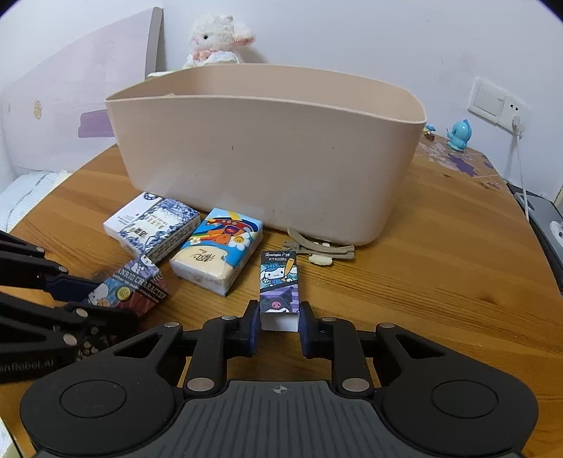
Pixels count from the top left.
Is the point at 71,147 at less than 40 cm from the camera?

no

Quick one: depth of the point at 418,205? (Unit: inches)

10.9 in

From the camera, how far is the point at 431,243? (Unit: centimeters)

23.3 cm

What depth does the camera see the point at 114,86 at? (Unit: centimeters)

54.6 cm

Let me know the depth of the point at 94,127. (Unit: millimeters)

640 mm

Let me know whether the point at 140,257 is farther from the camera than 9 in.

no

